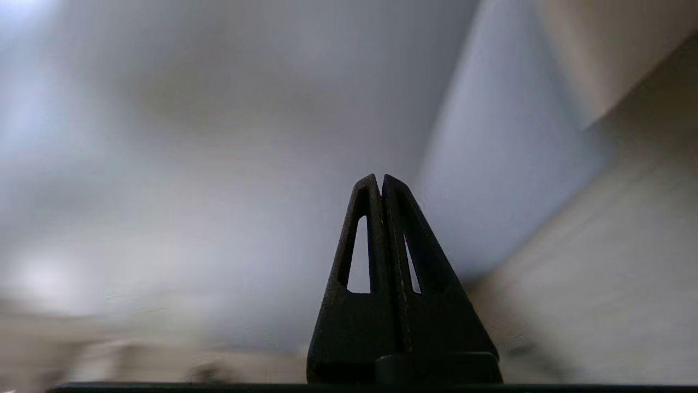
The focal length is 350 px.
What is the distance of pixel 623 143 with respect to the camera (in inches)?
39.21

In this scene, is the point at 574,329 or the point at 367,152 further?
the point at 574,329

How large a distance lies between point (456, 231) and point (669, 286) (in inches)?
20.15

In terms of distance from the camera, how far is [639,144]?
971mm

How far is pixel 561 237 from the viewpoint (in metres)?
1.027

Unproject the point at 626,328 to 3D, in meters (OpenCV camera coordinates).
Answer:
(0.682, 0.323, 0.861)

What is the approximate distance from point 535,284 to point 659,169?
0.442m

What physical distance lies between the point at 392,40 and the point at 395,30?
0.049ft

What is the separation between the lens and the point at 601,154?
3.322 ft

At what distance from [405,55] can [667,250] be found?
83.9 cm

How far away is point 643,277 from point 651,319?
0.099 metres

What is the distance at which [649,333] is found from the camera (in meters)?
0.831

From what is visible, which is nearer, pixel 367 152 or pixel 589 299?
pixel 367 152

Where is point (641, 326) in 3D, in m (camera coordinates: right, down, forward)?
(0.704, 0.312, 0.843)

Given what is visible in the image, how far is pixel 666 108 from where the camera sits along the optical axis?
0.957 metres

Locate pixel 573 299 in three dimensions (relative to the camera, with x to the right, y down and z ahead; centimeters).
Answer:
(60.9, 27.9, 95.3)

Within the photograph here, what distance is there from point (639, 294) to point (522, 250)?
29.9 centimetres

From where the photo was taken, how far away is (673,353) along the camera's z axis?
2.605ft

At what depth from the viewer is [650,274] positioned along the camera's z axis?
34.10 inches

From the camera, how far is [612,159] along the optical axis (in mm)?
1004

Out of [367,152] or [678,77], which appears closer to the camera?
[367,152]
